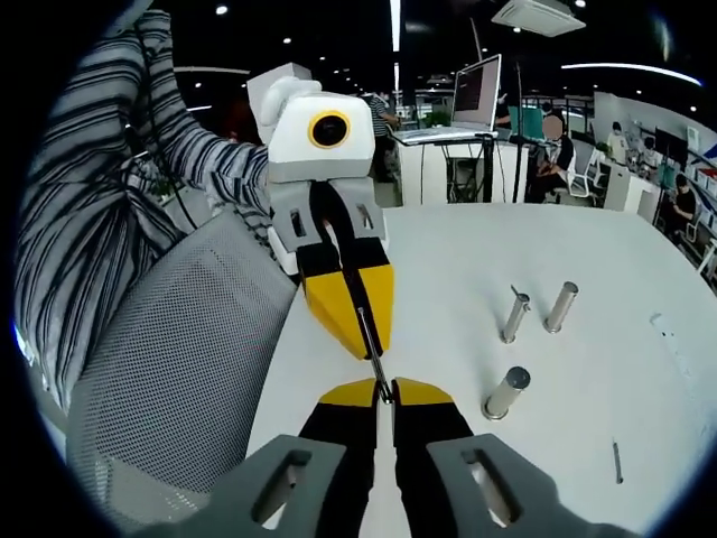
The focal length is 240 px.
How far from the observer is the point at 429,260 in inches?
14.37

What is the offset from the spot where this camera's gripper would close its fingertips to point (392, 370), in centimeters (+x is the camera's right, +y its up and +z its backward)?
(1.5, -3.3, -9.7)

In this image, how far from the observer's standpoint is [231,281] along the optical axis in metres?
0.263

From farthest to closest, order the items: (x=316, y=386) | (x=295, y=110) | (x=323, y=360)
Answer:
(x=323, y=360)
(x=316, y=386)
(x=295, y=110)

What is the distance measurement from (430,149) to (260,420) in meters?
2.109

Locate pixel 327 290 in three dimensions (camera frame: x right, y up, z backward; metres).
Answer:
(-0.023, -0.008, -0.118)

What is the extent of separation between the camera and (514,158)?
159.2 centimetres

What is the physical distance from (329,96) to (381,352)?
15.3 cm

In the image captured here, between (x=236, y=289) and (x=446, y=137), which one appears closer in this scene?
(x=236, y=289)

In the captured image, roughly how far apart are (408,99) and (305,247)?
4.852 meters

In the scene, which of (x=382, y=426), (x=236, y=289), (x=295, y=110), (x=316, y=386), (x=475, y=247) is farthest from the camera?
(x=475, y=247)

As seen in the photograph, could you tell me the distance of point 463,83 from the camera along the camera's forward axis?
58.1 cm

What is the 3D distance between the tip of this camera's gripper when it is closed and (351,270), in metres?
0.067

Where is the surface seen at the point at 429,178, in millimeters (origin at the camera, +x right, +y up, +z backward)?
(501, 861, -1959)

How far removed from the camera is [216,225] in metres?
0.266

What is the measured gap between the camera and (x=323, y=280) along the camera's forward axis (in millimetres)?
120

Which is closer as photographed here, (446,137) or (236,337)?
(236,337)

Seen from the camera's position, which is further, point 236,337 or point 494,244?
point 494,244

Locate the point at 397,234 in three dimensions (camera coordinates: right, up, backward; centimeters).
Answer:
(4.5, 7.7, -44.5)

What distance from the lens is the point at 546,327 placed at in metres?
0.226

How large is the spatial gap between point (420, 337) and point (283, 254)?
179 millimetres

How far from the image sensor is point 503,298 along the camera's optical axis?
278 mm

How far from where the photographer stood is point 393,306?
0.296 m

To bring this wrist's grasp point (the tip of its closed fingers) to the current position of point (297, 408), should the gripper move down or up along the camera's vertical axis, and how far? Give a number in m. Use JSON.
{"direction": "down", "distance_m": 0.068}

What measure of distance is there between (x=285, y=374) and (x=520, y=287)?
32.1 centimetres

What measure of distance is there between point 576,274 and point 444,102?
15.682ft

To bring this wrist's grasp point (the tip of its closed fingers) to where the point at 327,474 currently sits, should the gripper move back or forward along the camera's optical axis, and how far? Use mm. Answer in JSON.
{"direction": "back", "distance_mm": 83}
